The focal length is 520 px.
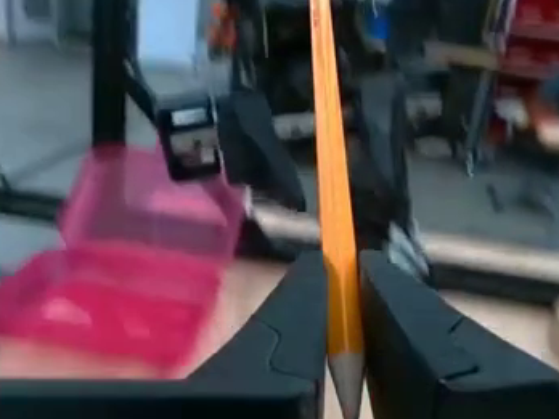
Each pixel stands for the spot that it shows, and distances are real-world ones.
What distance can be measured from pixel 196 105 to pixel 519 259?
642 mm

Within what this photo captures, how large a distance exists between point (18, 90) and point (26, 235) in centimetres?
248.8

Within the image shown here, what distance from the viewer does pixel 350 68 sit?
0.299 m

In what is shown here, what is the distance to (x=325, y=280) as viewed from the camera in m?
0.089

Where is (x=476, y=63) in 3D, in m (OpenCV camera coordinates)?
(1.490, -1.108, 3.849)

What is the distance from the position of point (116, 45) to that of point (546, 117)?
272.0 centimetres

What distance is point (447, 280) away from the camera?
2.234ft

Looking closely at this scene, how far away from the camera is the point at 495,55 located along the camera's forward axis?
12.578ft

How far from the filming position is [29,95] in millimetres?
4408

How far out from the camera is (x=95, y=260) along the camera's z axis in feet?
2.033

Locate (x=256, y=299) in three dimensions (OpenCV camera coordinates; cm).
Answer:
(-2.7, 10.5, 62.1)

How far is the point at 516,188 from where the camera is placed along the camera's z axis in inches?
147.12

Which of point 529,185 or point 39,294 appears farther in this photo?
point 529,185

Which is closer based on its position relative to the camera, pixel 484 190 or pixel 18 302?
pixel 18 302

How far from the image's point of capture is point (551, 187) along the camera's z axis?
9.963 ft

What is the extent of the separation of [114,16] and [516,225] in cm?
312.8

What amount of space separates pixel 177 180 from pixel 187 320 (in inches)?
10.98

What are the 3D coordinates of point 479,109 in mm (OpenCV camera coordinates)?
(1531, -764, 3911)

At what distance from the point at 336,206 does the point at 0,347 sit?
0.484 metres

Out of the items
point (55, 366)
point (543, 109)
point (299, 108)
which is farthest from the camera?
point (543, 109)

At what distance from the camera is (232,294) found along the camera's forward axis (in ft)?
2.057

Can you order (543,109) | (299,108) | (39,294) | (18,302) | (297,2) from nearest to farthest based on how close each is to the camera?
(297,2), (299,108), (18,302), (39,294), (543,109)

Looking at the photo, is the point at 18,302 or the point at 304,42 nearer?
the point at 304,42
